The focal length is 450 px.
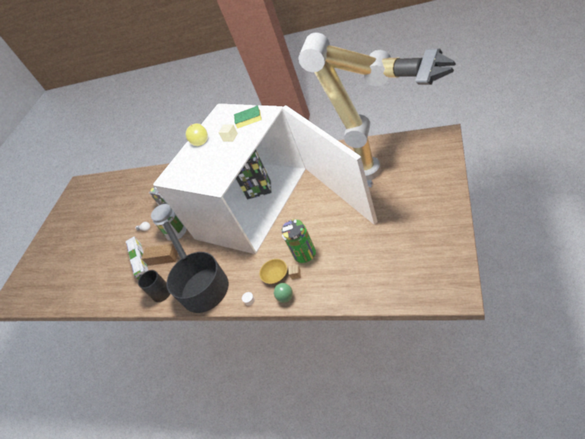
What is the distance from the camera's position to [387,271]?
1286mm

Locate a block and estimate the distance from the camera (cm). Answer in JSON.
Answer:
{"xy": [159, 254], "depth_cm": 155.0}

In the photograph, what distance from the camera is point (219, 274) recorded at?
4.503ft

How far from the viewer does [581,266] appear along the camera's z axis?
1829 millimetres

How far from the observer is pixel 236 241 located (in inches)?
57.77

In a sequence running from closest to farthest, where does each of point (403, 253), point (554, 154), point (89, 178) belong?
point (403, 253)
point (89, 178)
point (554, 154)

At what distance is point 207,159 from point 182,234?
0.355 metres

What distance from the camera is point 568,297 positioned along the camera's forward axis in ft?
5.796

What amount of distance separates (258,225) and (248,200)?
0.144 metres

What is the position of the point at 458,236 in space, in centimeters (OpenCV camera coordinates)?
(47.6, 4.9, 128.8)

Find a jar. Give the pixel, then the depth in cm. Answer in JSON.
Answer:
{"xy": [298, 241], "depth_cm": 130.9}

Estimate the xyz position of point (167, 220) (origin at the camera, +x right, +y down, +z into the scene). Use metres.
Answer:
(-0.435, 0.004, 1.564)

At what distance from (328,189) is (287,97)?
1.429 meters

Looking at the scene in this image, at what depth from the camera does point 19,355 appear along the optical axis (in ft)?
8.052

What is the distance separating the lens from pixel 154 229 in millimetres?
1714

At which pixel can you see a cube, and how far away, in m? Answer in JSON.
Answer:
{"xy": [294, 271], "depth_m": 1.347}

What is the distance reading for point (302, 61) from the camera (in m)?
1.236

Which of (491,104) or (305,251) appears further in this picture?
(491,104)

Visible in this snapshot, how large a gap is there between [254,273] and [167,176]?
16.17 inches

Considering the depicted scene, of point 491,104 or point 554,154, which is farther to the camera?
point 491,104
